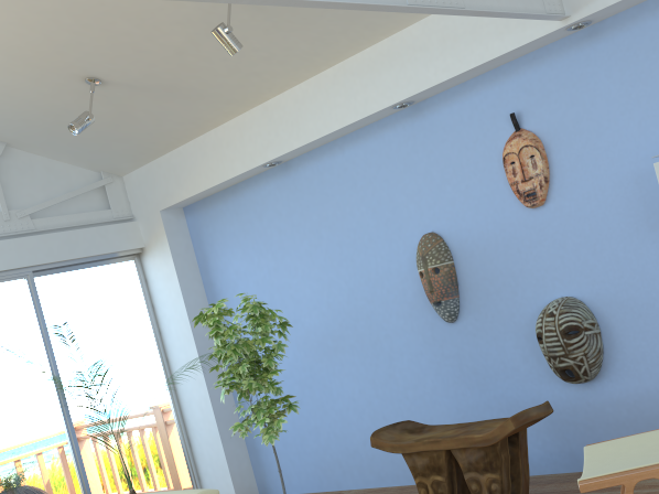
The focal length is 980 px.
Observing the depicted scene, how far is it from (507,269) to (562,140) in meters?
0.79

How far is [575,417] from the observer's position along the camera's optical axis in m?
5.09

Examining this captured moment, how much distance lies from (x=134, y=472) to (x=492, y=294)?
314cm

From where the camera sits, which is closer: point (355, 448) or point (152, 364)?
point (355, 448)

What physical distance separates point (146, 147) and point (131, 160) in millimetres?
285

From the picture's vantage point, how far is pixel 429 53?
17.1 ft

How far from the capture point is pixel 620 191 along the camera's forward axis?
471 centimetres

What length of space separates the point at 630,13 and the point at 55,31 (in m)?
3.04

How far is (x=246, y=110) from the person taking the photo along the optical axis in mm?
6334

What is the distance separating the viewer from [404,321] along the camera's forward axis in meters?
5.89

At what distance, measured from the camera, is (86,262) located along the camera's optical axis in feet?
23.6

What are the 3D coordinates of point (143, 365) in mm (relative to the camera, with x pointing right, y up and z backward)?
(-1357, -874, -7312)

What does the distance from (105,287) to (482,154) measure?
3236mm

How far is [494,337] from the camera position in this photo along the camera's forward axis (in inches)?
213

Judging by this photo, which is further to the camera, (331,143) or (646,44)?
(331,143)

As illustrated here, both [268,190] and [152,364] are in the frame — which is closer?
[268,190]

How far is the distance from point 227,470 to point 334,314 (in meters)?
1.59

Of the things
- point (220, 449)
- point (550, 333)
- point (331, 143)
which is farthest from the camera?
point (220, 449)

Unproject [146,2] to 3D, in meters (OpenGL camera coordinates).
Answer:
(-0.93, 1.25, -5.18)

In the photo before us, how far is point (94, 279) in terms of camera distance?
23.7 ft

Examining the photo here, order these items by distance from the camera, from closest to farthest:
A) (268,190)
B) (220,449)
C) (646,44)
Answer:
1. (646,44)
2. (268,190)
3. (220,449)

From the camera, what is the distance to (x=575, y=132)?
15.9 feet

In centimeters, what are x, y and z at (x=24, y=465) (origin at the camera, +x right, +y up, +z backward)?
(-197, -143, -652)
